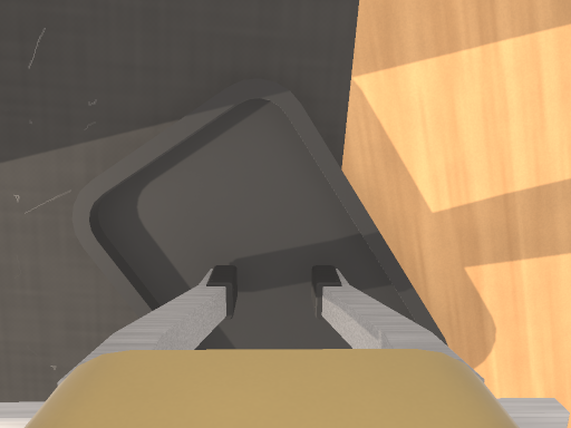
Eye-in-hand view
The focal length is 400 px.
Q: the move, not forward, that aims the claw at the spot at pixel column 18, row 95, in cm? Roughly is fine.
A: Slide 10 cm left and 8 cm up.
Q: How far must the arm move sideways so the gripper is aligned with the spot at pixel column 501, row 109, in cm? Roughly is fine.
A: 9 cm right or so.
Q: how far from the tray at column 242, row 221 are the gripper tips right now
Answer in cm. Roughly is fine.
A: My estimate: 3 cm.
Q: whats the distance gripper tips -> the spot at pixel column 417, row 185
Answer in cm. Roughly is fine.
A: 7 cm.
